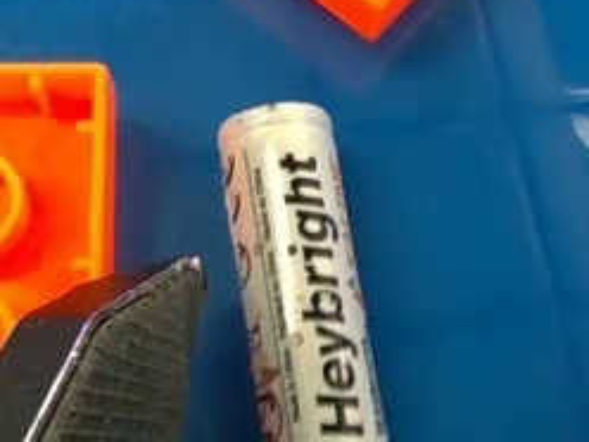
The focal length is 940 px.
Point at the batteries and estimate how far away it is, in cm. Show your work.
Position in the image: (307, 317)
Endpoints: (246, 327), (363, 307)
Apparent span = √((363 - 246)² + (327 - 307)²) = 119 px
Actual span ≈ 1.4 cm
Depth = focal length × actual span / apparent span = 940 × 1.4 / 119 = 11.1 cm
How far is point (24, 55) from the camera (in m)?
0.12
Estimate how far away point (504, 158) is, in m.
0.13
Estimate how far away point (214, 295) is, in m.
0.12
